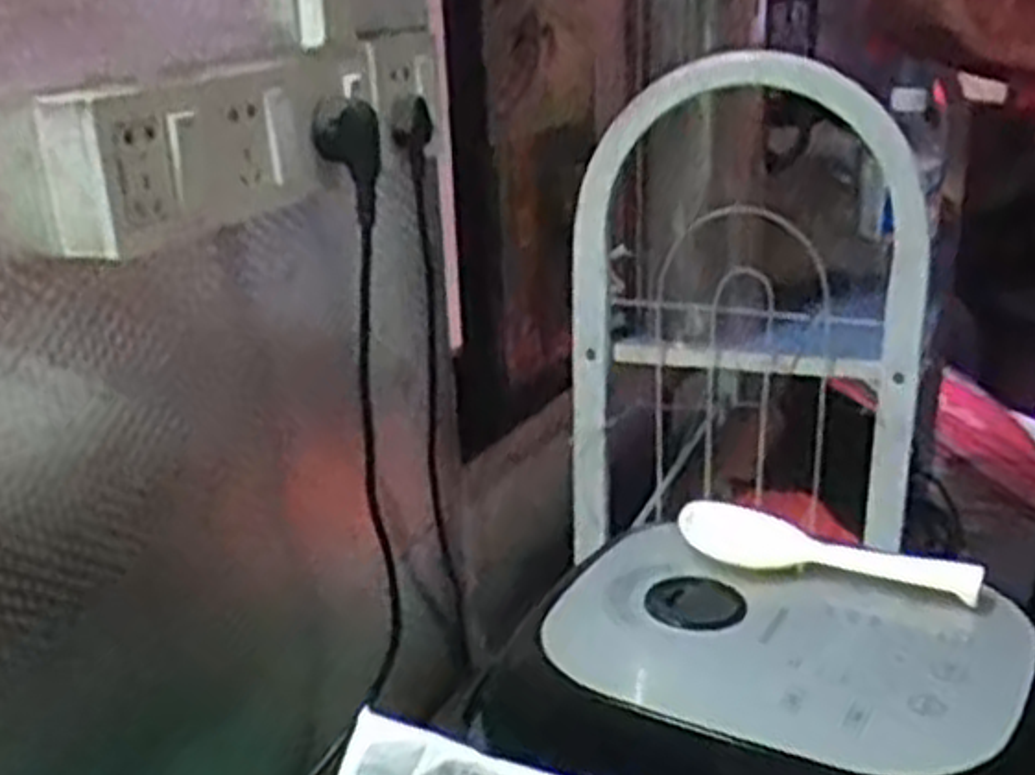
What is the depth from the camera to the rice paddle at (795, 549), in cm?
82.2
